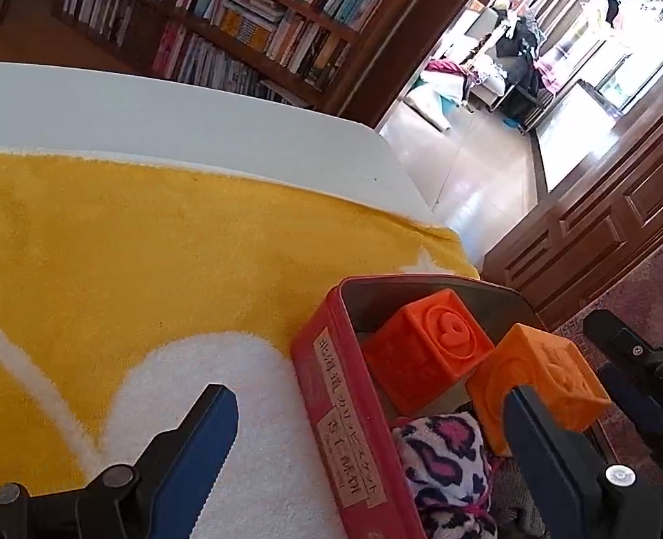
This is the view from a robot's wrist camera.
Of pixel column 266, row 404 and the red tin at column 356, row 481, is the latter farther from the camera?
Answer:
no
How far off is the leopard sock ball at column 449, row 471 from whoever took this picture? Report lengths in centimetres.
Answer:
15.4 centimetres
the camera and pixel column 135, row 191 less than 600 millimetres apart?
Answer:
yes
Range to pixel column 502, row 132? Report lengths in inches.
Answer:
146.8 inches
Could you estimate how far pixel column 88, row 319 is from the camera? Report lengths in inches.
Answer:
7.9 inches
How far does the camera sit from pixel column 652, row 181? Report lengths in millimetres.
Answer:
926 millimetres
